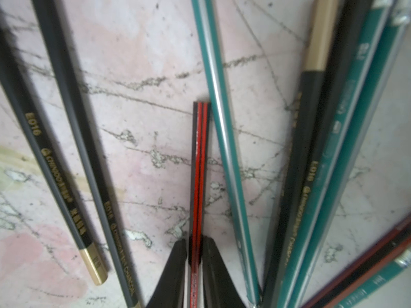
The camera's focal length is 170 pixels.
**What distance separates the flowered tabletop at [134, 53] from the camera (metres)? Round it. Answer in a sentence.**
The z-distance from the camera to the flowered tabletop at [134, 53] is 0.07 metres.

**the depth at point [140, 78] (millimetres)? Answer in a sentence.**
From where the picture was taken, point [140, 78] is about 70 millimetres away.

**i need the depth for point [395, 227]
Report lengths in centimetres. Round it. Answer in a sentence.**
The range from the camera to point [395, 227] is 10 centimetres.

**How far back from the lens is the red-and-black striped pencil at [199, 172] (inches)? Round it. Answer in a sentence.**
Seen from the camera, the red-and-black striped pencil at [199, 172] lies at a depth of 3 inches.

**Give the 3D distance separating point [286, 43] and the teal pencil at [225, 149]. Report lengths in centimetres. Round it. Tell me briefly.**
Straight-line distance, point [286, 43] to the teal pencil at [225, 149]: 5 centimetres.

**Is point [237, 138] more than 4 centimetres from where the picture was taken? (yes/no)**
Yes.

